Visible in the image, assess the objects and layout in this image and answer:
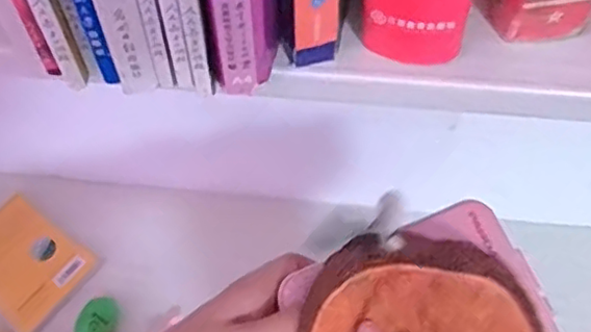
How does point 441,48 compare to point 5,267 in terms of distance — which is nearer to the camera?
point 441,48

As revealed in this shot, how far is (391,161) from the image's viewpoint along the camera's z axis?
0.687m

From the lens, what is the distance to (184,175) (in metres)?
0.750

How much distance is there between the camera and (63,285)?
0.725 m

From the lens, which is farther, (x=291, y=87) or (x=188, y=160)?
(x=188, y=160)

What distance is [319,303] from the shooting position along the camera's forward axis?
1.127 ft

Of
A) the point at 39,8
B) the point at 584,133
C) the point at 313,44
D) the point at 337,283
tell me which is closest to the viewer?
the point at 39,8

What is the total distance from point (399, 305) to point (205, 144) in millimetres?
394

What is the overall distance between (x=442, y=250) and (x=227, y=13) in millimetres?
190

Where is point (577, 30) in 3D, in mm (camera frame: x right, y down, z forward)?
(116, -56, 268)

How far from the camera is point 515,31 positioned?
264 millimetres

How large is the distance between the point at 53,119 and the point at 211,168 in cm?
18.2

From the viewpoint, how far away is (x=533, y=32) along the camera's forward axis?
0.265 meters

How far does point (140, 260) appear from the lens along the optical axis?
75.0cm

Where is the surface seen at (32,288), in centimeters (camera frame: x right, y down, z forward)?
(-29.2, 13.6, 72.2)

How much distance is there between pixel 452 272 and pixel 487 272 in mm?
18

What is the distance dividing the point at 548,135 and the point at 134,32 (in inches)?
21.23

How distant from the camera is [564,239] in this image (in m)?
0.743

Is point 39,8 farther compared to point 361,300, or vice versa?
point 361,300

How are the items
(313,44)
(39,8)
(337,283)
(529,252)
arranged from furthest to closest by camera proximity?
(529,252) > (337,283) > (313,44) > (39,8)

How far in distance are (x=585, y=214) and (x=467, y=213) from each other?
0.402 m

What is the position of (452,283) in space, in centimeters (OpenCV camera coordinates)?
(8.2, 6.1, 34.6)

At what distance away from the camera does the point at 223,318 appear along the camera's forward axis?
345mm
